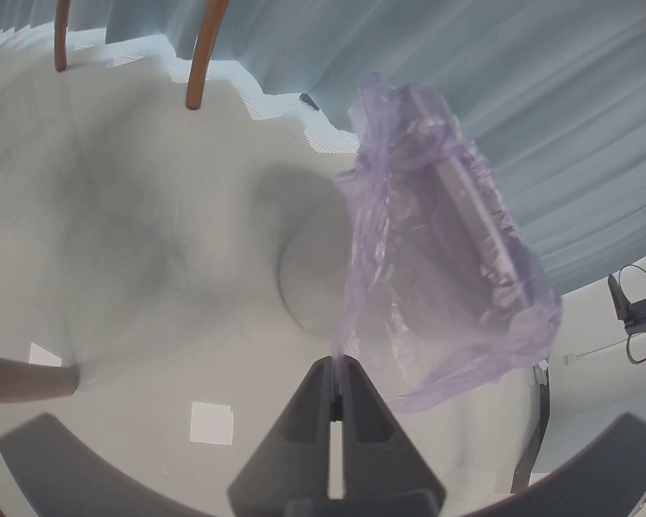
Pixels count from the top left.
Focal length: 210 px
The real-world distance between the point at 270,195 and the point at 286,270 is approximately 137 mm.
Measured from the camera, the point at 344,75 is 358 mm away.
The estimated depth of the point at 286,270 from the camera is 253 mm.
